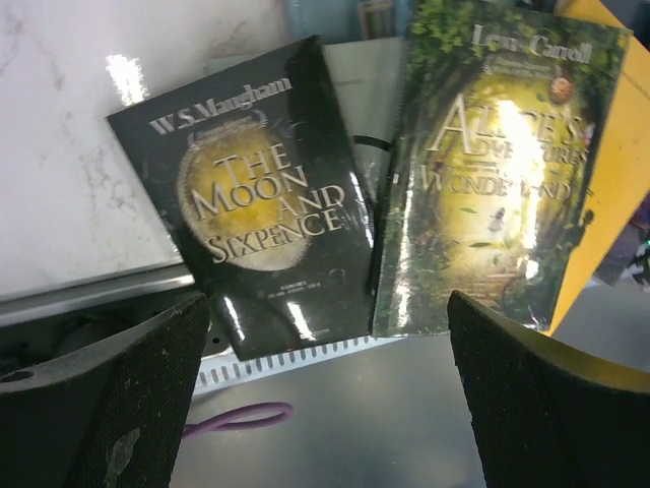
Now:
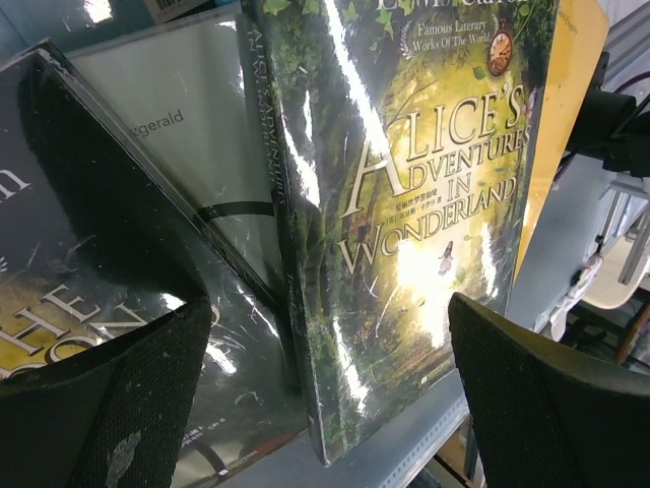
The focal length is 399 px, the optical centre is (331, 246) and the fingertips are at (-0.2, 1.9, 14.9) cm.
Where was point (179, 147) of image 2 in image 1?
[355, 97]
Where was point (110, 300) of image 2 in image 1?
[296, 161]
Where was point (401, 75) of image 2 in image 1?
[482, 82]
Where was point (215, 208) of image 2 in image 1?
[362, 138]
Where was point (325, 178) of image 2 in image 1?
[422, 123]
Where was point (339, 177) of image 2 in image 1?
[431, 125]
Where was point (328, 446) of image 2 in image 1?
[377, 318]
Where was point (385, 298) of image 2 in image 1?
[444, 222]
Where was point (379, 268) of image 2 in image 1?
[444, 198]
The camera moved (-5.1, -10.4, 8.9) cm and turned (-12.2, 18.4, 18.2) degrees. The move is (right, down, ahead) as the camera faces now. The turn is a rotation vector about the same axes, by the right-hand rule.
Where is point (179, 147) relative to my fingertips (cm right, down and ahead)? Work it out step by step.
Same point in image 1: (355, 97)
Lens distortion: small
Corrected for the turn = (355, 97) rotated by (12.2, -18.4, -18.2) degrees = (149, 1)
Parallax in y = 1 − 147 = -146 px
Pixels from centre = 1 − 246 = -245 px
Depth = (focal length × move down − pixels from centre × move ahead) ÷ parallax = (399 × (-10.4) − (-245) × 8.9) ÷ (-146) = (-4149.6 − (-2180.5)) ÷ (-146) = -1969.1 ÷ (-146) = 13.5 cm
Right of the camera = (x − centre x) × depth ÷ focal length = (179 − 331) × 13.5 ÷ 399 = -5.1 cm
Down from the camera = (y − centre y) × depth ÷ focal length = (147 − 246) × 13.5 ÷ 399 = -3.3 cm
Offset = (right, down, depth) − fingertips = (-5.1, -3.3, 13.5) − (-0.2, 1.9, 14.9) = (-4.9, -5.2, -1.4) cm
Between the fingers? no
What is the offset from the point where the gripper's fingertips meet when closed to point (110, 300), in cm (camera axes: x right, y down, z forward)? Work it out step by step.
Same point in image 1: (296, 161)
Lens distortion: small
Corrected for the turn = (296, 161) rotated by (12.2, -18.4, -18.2) degrees = (106, 95)
Parallax in y = 95 − 300 = -205 px
Pixels from centre = 95 − 246 = -151 px
Depth = (focal length × move down − pixels from centre × move ahead) ÷ parallax = (399 × (-10.4) − (-151) × 8.9) ÷ (-205) = (-4149.6 − (-1343.9)) ÷ (-205) = -2805.7 ÷ (-205) = 13.7 cm
Right of the camera = (x − centre x) × depth ÷ focal length = (110 − 331) × 13.7 ÷ 399 = -7.6 cm
Down from the camera = (y − centre y) × depth ÷ focal length = (300 − 246) × 13.7 ÷ 399 = 1.9 cm
Offset = (right, down, depth) − fingertips = (-7.6, 1.9, 13.7) − (-0.2, 1.9, 14.9) = (-7.4, 0.0, -1.2) cm
Between the fingers? no
